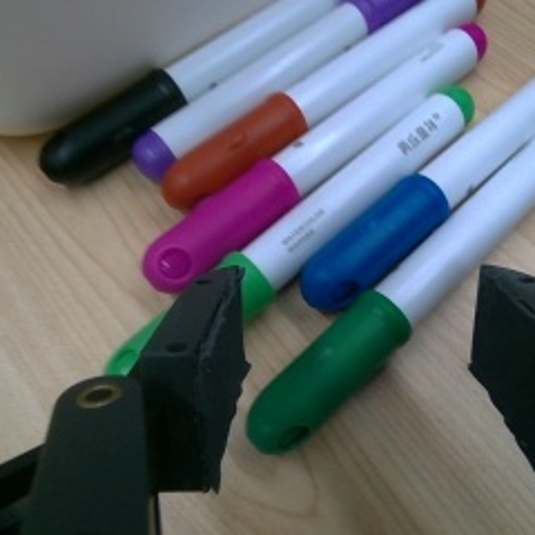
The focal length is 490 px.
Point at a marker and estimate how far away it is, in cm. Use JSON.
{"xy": [344, 360], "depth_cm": 11.9}
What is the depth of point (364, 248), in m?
0.128
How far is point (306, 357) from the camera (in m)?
0.119
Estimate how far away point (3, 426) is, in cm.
12.4
